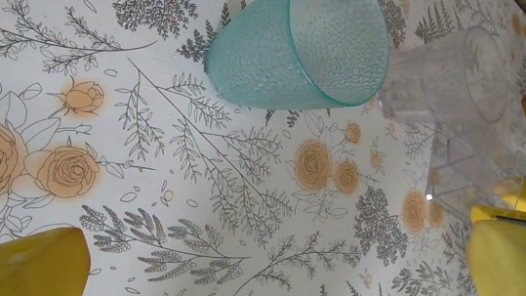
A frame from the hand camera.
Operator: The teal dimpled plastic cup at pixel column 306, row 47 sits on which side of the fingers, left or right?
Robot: Hmm, right.
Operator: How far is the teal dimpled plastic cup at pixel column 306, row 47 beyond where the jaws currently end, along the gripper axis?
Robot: About 17.9 cm, forward only.
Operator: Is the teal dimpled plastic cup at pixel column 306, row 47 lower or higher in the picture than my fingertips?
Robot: In the picture, the teal dimpled plastic cup at pixel column 306, row 47 appears higher than the fingertips.
